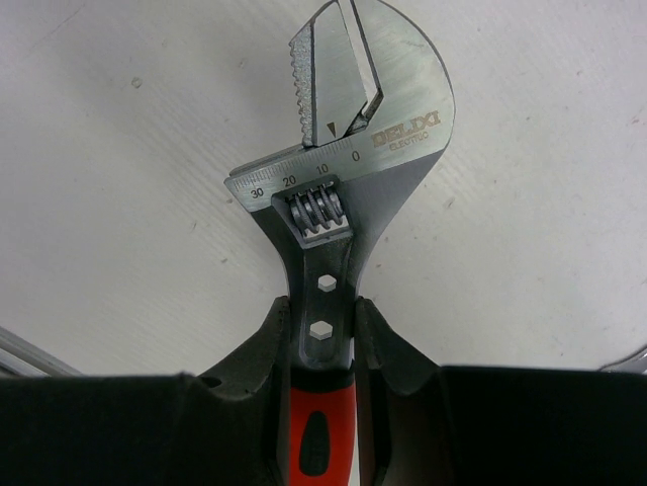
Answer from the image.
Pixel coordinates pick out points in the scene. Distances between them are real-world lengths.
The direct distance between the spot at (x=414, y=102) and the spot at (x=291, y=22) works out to 101 mm.
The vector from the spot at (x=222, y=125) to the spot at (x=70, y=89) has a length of 65 mm.
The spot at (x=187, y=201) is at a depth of 192 mm.
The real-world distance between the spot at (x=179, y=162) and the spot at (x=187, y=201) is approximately 19 mm.
